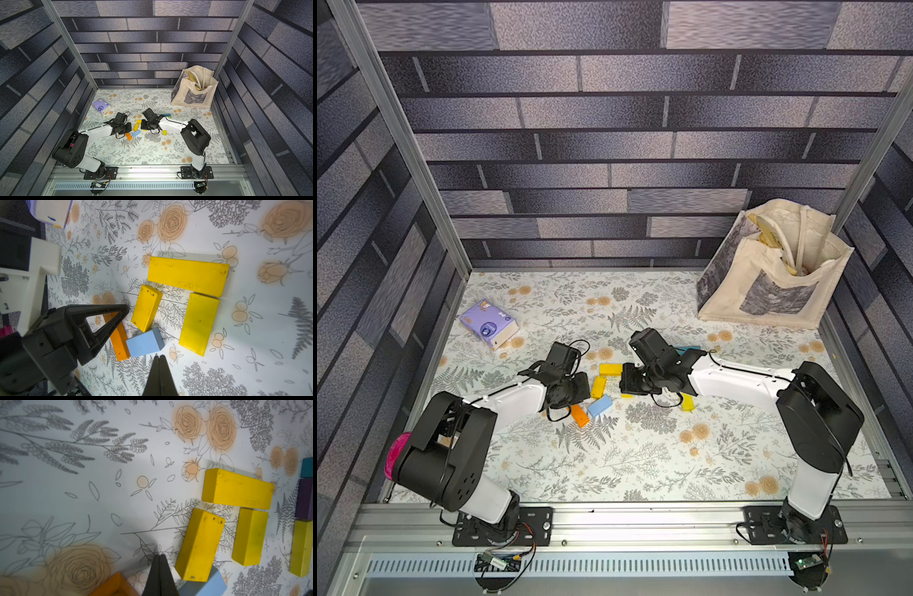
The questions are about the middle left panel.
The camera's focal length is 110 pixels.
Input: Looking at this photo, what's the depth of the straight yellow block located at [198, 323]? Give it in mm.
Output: 119mm
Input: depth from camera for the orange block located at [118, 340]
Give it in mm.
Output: 192mm
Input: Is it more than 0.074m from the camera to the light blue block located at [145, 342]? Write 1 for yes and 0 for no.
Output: 1
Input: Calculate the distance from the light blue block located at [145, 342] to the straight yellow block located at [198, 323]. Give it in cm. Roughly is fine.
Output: 8cm
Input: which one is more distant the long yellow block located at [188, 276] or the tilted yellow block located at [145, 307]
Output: The tilted yellow block
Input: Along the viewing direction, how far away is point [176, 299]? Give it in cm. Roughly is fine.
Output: 15cm
